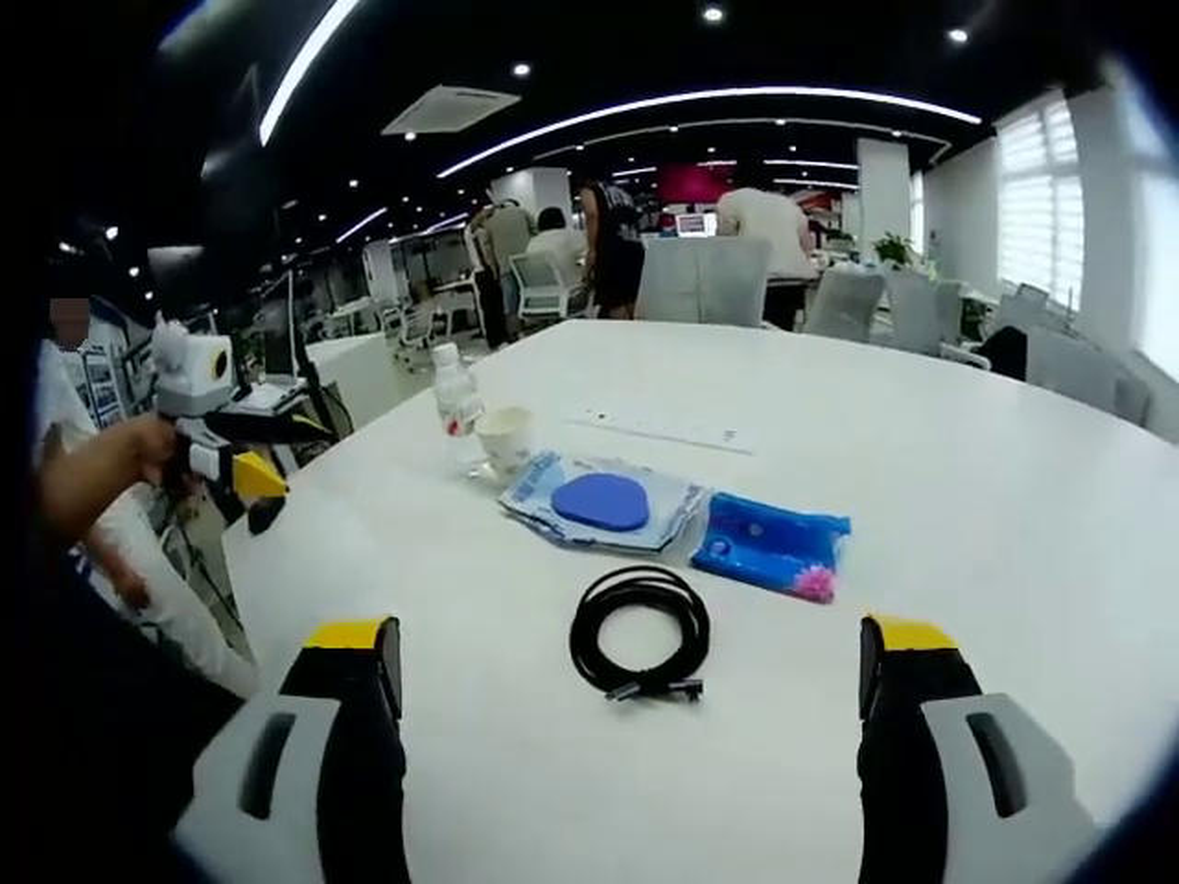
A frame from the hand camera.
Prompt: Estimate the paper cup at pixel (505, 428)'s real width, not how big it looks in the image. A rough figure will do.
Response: 60 millimeters or so.

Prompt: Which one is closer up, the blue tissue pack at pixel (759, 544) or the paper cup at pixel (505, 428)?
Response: I'd say the blue tissue pack.

